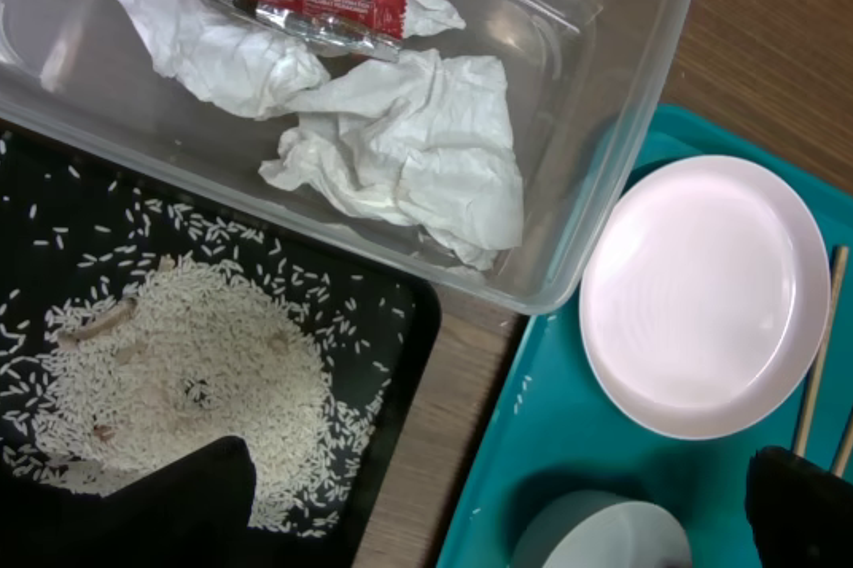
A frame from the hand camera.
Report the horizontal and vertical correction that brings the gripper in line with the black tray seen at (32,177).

9.4 in left; 0.2 in up

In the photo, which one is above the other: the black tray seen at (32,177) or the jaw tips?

the black tray seen at (32,177)

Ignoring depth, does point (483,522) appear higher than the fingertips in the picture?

no

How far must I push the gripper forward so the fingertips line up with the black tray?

7.3 in

